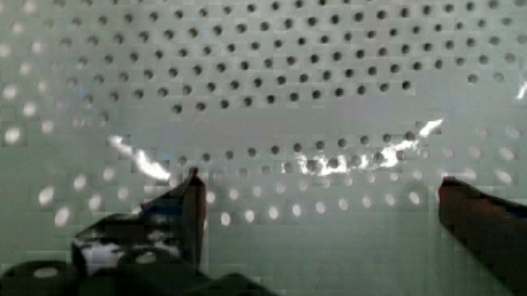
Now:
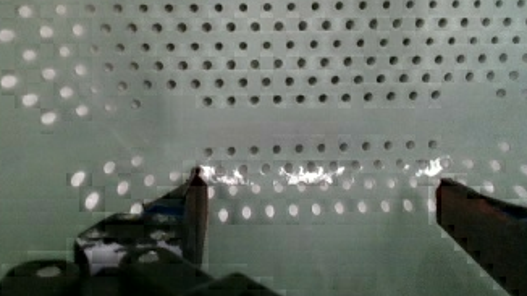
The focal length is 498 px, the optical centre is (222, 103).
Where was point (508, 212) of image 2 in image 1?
on the gripper
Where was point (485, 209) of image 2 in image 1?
on the gripper
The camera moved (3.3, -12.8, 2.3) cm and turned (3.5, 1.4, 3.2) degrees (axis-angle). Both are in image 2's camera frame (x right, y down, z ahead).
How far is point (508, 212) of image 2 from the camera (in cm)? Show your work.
In image 1: it moves with the camera, so can't triangulate
Depth: about 13.4 cm
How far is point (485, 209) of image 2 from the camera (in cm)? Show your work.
In image 1: it moves with the camera, so can't triangulate
Depth: about 14.2 cm
